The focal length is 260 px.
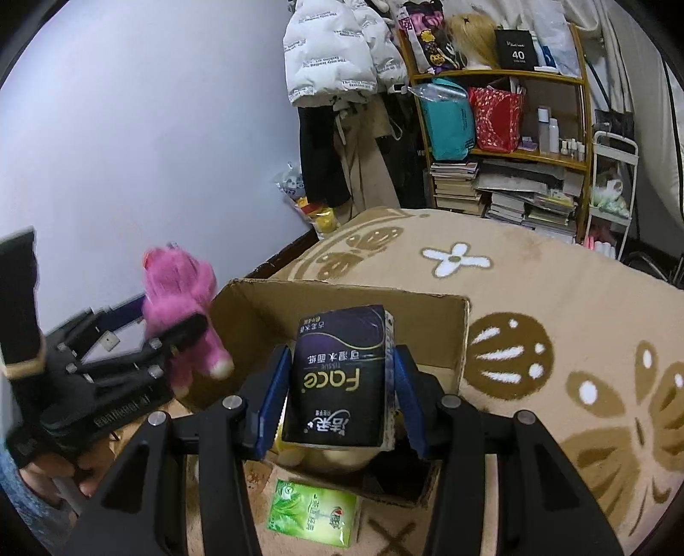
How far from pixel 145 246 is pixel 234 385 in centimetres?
91.8

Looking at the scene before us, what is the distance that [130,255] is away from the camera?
0.817 m

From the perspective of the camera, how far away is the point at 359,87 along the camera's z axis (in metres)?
0.662

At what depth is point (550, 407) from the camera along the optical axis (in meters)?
0.175

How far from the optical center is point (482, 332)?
268mm

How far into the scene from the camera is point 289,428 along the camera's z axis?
0.104m

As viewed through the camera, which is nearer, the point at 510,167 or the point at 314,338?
the point at 314,338

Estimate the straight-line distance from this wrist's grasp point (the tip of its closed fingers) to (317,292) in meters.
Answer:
0.114

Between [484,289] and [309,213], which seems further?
[309,213]

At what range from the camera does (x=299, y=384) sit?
0.113 m

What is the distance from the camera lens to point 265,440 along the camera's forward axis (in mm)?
69

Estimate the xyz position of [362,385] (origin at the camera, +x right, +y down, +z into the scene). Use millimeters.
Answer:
(9, 42, 104)

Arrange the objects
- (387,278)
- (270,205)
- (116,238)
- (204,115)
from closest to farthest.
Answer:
(387,278)
(116,238)
(204,115)
(270,205)

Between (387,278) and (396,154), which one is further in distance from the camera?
(396,154)

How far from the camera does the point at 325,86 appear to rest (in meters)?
0.641

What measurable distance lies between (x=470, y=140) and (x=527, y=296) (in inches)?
32.21

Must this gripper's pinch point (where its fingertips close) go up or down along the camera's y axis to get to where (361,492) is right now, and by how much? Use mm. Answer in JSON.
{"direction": "down", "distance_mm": 70}

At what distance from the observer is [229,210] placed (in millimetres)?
1076

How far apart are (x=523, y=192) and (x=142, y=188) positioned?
1.512 m

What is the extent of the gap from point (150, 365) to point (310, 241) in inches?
53.06

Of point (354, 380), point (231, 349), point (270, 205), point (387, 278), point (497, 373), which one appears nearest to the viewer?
point (354, 380)

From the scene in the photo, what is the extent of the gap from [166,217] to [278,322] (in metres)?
0.918

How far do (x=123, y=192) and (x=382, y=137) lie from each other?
1.093 m

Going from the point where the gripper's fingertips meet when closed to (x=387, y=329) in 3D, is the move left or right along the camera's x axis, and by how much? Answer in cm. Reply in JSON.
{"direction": "right", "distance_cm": 2.1}

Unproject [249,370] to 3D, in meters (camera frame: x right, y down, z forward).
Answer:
(-0.117, 0.111, 0.312)

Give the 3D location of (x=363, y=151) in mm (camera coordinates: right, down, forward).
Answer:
(95, -557, 1008)

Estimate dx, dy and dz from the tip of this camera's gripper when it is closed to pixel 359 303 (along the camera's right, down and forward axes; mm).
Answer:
(15, -19, 96)
